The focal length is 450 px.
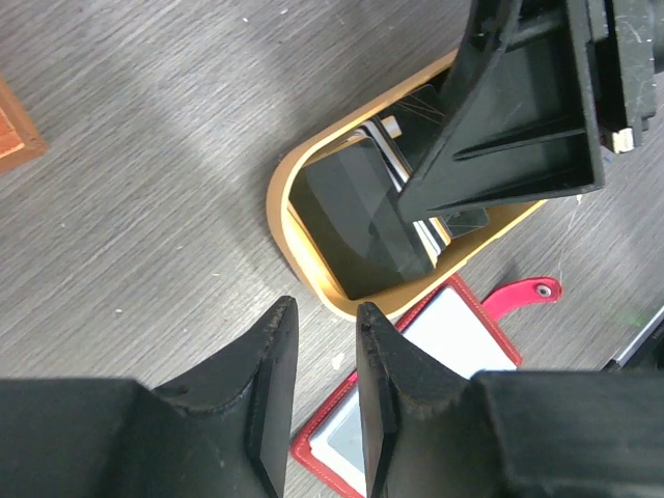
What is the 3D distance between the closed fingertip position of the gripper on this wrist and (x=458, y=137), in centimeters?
8.6

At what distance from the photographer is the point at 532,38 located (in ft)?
0.499

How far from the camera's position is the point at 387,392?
7.2 centimetres

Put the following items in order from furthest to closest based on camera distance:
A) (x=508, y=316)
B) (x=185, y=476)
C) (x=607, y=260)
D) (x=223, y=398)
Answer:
(x=607, y=260) → (x=508, y=316) → (x=223, y=398) → (x=185, y=476)

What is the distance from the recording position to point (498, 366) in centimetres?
32.4

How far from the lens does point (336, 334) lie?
0.915ft

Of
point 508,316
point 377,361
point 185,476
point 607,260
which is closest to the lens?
point 185,476

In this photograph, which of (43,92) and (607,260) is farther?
(607,260)

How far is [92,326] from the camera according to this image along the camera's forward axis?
0.736 feet

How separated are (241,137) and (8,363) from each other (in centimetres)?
15.9

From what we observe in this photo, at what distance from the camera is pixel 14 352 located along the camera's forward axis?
213 mm

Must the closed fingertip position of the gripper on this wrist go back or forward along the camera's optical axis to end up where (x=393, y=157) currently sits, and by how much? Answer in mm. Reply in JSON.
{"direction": "forward", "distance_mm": 80}

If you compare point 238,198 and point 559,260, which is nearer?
point 238,198

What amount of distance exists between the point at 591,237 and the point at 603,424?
37.2 centimetres

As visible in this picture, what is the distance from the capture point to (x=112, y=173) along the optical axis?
217mm

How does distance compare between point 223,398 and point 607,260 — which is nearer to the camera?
point 223,398

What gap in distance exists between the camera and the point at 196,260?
0.783 feet

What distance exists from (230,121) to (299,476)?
22.0 centimetres

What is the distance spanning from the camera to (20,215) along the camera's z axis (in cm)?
20.4

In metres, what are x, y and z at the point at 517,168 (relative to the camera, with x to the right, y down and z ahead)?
(0.075, -0.033, 0.181)

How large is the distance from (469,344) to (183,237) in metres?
0.202

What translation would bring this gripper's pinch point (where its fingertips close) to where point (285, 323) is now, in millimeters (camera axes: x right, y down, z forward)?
(-10, 1, -32)

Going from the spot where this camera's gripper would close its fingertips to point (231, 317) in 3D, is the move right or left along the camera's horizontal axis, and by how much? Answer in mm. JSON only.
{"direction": "left", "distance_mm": 54}

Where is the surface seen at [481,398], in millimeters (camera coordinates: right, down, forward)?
(12, 12, 35)

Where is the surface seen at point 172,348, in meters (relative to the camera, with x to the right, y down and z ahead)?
(-0.086, 0.054, 0.241)

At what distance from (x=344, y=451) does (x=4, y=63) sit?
27.2 centimetres

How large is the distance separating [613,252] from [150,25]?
0.370 meters
